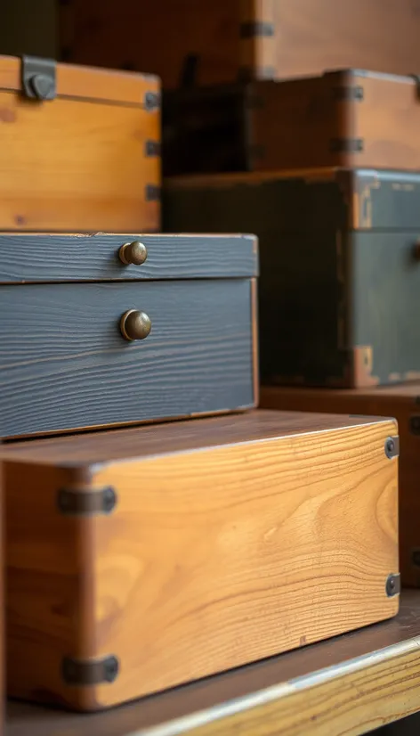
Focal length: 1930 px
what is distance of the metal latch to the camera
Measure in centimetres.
185
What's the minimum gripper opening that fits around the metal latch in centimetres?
3
